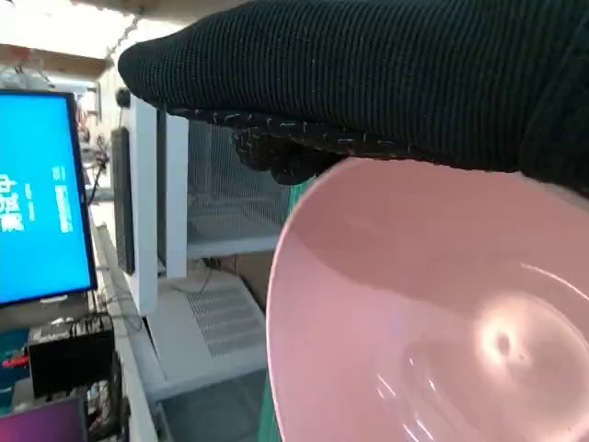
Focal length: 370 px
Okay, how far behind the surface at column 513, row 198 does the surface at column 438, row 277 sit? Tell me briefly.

I'd say 1.8 inches.

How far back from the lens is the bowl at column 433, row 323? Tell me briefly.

6.7 inches.

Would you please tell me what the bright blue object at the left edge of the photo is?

It is a display screen that is switched on.

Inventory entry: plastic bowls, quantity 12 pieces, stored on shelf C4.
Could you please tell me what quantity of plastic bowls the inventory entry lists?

The entry lists 12 pieces.

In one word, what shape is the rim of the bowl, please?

Round

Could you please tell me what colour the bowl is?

Light pink

